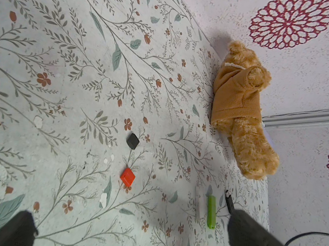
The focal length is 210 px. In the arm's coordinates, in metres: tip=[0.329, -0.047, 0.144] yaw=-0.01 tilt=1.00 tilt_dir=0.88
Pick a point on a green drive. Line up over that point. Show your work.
Green drive: pixel (211, 211)
Going straight down, the gripper lands at: (29, 190)
Gap right in the picture ≈ 0.357 m
Gap up in the picture ≈ -0.070 m
Picture right, in the arm's axes = (cos(yaw), sin(yaw)) = (cos(-0.01), sin(-0.01)) = (1.000, -0.010)
Picture up, in the arm's axes = (-sin(yaw), cos(yaw)) = (0.010, 1.000)
Move = gap right * picture right + gap up * picture up = 0.357 * (1.000, -0.010) + (-0.070) * (0.010, 1.000) = (0.356, -0.074) m
Target = tip + move = (0.329, -0.047) + (0.356, -0.074) = (0.685, -0.121) m
Length of the move = sqrt(0.356^2 + (-0.074)^2) = 0.364 m
Lined up to begin with (within 0.02 m)? 0.364 >= 0.02, so no
